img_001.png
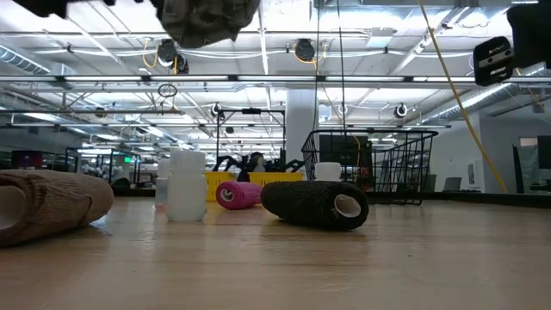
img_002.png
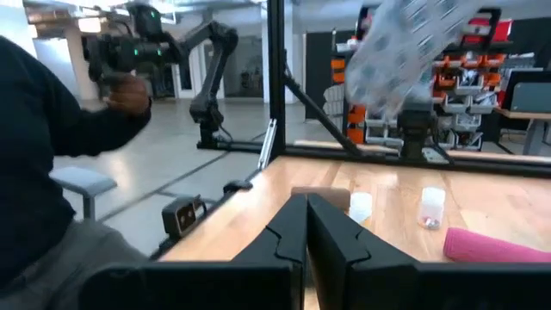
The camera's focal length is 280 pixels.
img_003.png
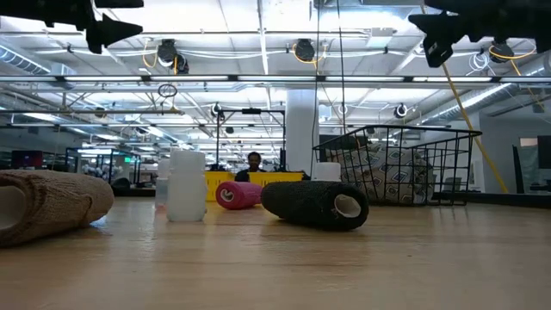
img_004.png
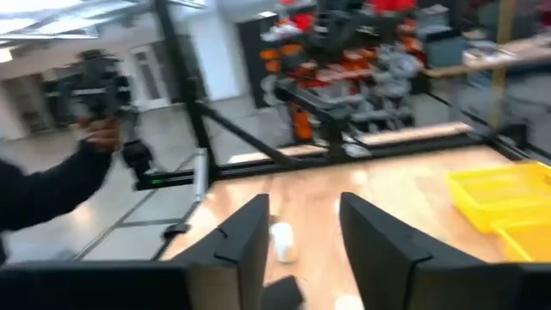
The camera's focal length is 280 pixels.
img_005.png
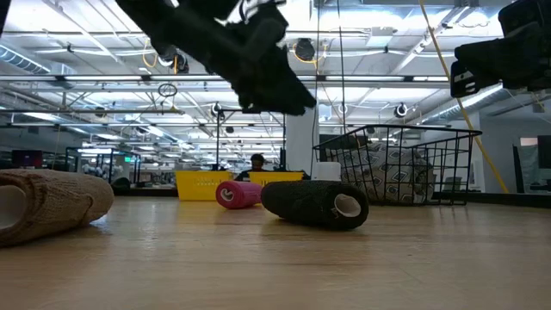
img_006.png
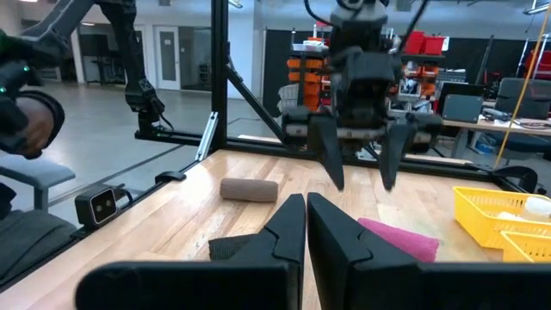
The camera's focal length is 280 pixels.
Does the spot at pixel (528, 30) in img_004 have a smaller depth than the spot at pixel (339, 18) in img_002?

Yes.

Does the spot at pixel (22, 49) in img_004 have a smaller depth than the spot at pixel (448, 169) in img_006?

No.

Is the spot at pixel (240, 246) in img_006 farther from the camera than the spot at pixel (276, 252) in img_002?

Yes.

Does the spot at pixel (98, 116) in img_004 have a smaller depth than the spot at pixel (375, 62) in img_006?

No.

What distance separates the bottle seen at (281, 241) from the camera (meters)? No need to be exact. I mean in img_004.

0.5

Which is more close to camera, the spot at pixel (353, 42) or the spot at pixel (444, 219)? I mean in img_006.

spot at pixel (353, 42)

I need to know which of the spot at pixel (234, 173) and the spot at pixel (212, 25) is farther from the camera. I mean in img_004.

spot at pixel (212, 25)

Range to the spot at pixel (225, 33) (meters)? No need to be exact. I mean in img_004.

4.5

